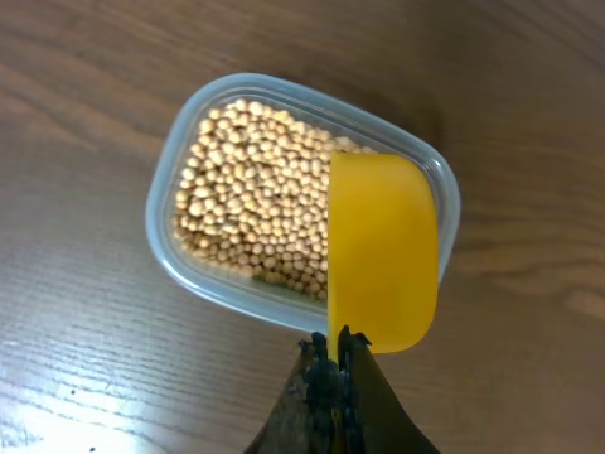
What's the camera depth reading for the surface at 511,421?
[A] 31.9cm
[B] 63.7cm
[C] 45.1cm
[A] 31.9cm

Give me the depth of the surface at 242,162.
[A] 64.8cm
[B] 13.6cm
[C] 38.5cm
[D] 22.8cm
[D] 22.8cm

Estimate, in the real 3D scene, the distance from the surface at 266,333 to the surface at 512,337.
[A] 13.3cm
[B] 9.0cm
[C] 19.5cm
[C] 19.5cm

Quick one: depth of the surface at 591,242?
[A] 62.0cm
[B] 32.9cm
[B] 32.9cm

